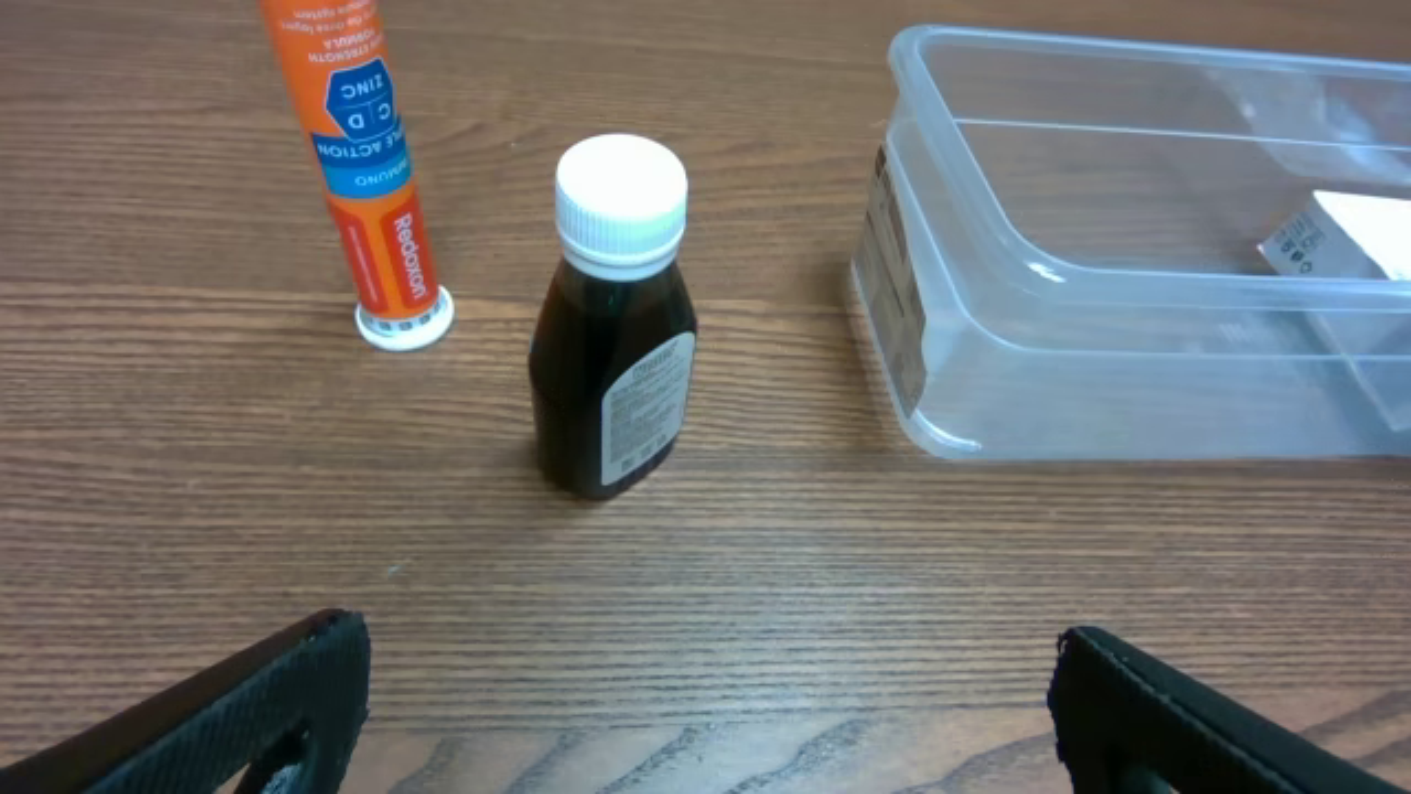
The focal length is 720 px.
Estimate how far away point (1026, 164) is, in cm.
29.4
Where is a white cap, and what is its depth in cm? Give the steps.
Location: (620, 184)
Edge pixels: (621, 135), (621, 279)
Span in pixels = 279 - 135 = 144 px
True span ≈ 3.3 cm
Distance = focal length · true span / span in pixels = 720 · 3.3 / 144 = 16.5 cm
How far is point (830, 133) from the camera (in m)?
0.385
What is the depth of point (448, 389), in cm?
25.1
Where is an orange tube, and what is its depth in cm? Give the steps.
Location: (364, 173)
Edge pixels: (322, 169), (407, 143)
Span in pixels = √((407 - 322)² + (169 - 143)²) = 89 px
True span ≈ 2.4 cm
Distance = focal length · true span / span in pixels = 720 · 2.4 / 89 = 19.4 cm
